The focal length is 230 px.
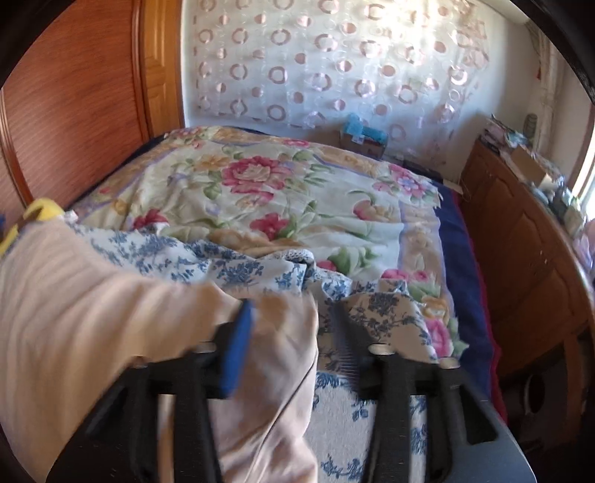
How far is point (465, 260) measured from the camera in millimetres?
604

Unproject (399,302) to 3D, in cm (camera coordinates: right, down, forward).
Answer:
(17.7, 9.2, 33.8)

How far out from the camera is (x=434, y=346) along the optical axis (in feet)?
1.366

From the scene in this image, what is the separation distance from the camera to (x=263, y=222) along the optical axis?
632mm

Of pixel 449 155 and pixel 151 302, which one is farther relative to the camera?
pixel 449 155

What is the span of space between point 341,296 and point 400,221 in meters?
0.411

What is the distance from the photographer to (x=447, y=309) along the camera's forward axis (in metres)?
0.481

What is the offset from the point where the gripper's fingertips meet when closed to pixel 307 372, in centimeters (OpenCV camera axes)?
(0.9, 4.4, 0.3)

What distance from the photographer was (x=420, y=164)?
1489 mm

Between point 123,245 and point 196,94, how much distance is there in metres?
1.824

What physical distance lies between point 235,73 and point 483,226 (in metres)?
2.092

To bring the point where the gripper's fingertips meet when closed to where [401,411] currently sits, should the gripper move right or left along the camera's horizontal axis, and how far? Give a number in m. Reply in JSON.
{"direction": "right", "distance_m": 0.028}

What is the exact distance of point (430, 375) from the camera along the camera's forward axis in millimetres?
61

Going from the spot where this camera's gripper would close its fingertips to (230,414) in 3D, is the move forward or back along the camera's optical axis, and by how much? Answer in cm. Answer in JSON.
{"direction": "back", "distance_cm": 2.1}

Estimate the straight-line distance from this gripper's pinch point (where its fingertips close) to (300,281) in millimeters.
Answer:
316

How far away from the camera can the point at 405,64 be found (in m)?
1.028

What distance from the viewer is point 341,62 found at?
3.839 feet

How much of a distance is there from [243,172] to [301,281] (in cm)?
55.5

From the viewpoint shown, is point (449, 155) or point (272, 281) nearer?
point (272, 281)

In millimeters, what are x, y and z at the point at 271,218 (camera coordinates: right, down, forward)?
(-56, -80, 648)

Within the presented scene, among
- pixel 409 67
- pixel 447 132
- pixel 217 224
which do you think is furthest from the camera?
pixel 447 132

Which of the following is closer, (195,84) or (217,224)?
(217,224)

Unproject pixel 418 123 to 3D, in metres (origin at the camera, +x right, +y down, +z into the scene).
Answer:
(0.909, -0.883, 1.284)

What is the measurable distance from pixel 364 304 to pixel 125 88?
122.6 centimetres

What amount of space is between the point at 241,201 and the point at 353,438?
0.680 metres

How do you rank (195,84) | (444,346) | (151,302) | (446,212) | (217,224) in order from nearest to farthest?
(151,302) → (444,346) → (217,224) → (446,212) → (195,84)

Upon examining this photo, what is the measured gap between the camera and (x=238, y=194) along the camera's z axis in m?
0.725
